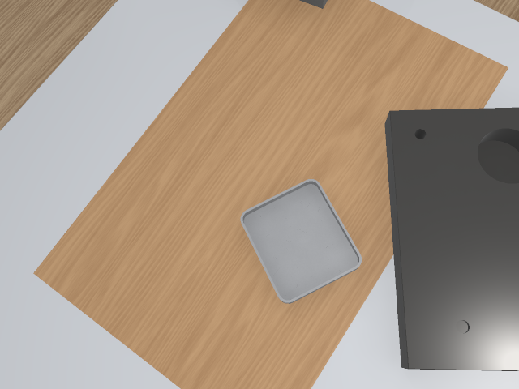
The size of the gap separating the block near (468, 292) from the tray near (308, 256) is 2.7 centimeters.
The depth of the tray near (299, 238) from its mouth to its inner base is 0.8 centimeters.
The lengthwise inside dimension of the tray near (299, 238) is 8.1 centimeters.
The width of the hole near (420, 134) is 0.9 centimeters.
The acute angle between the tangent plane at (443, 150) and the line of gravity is 90°.
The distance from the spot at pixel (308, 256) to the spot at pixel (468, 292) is 12.3 centimeters.
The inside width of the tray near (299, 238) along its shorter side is 7.0 centimeters.
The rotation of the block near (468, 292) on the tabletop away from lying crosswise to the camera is 89°.
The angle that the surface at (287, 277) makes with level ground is 0°.
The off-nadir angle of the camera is 18°.
